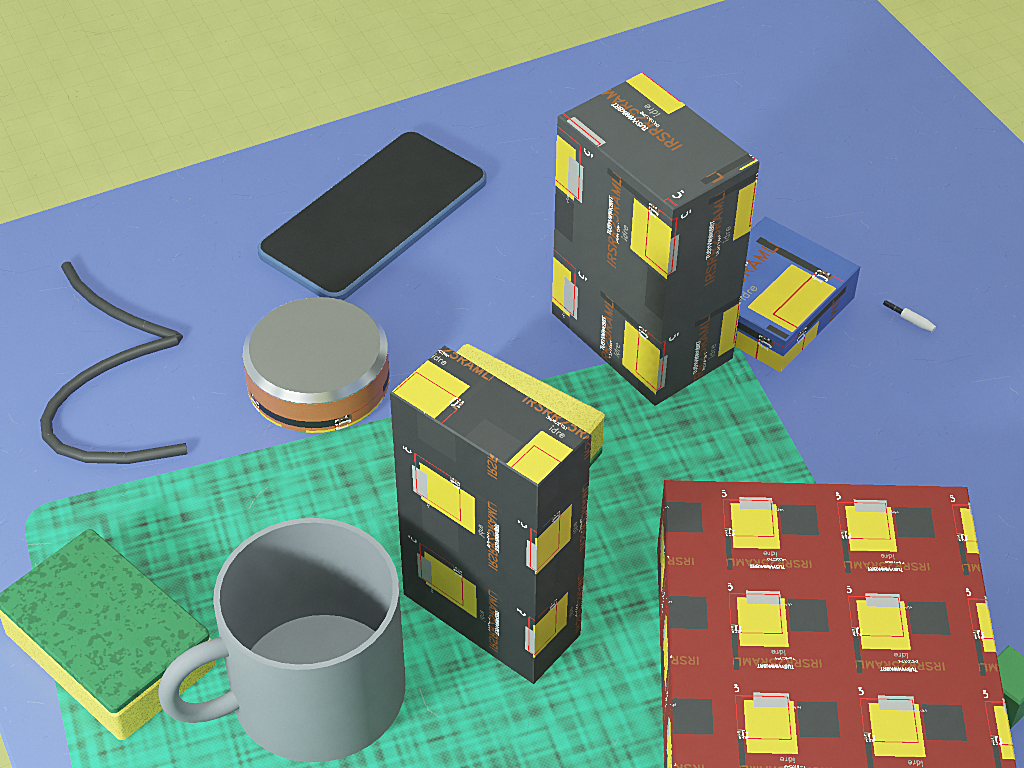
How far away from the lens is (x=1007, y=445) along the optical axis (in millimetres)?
1084

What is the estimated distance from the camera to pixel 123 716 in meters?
0.936

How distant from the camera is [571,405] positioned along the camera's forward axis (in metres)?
1.057

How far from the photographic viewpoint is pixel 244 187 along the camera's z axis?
1.230 metres

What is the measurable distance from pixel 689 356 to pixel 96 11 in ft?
5.873

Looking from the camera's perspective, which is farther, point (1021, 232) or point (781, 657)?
point (1021, 232)

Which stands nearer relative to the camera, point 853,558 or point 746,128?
point 853,558

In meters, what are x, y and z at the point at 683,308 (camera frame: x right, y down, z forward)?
(0.097, -0.043, 1.053)

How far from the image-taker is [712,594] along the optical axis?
93.7 centimetres

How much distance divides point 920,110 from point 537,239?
29.6 centimetres

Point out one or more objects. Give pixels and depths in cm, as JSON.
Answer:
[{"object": "box", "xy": [650, 235], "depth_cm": 101.4}]

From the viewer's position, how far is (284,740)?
0.931m

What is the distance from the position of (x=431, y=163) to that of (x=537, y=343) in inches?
6.71

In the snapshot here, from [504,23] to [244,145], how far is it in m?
0.434

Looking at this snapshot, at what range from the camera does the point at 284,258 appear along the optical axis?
1174mm

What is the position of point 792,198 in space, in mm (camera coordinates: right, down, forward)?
(185, -122, 1225)

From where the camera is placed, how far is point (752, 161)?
100.9 centimetres

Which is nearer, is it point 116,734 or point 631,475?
point 116,734
